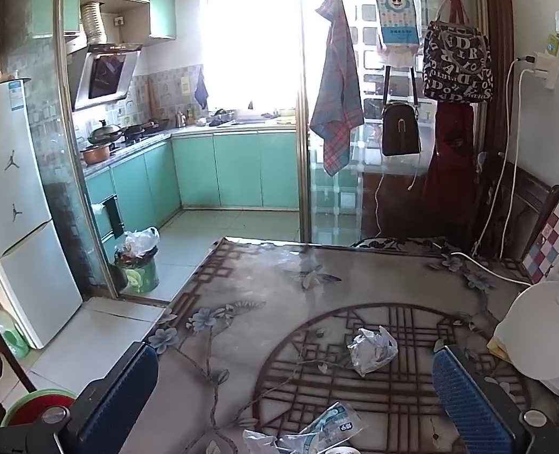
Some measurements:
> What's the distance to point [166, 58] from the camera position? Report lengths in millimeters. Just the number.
3085
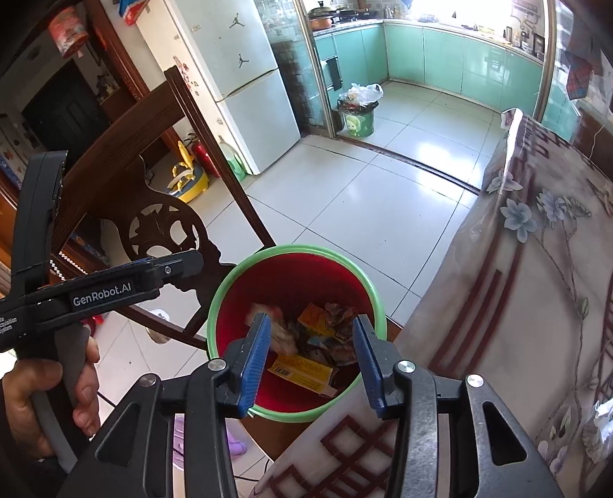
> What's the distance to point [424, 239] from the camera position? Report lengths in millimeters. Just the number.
1036
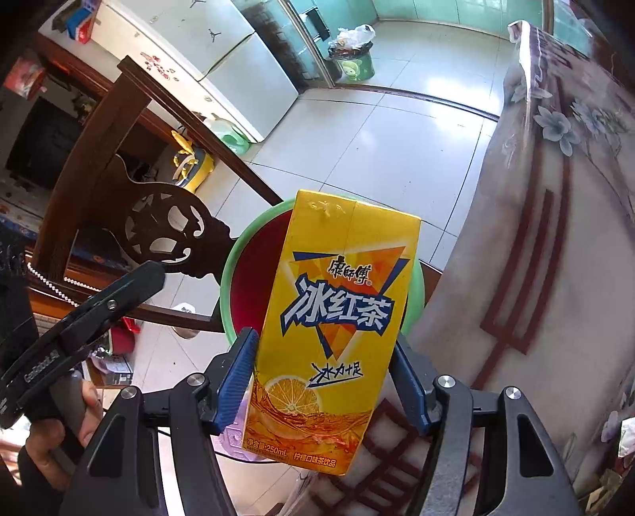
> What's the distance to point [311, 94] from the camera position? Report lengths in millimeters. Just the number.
1379
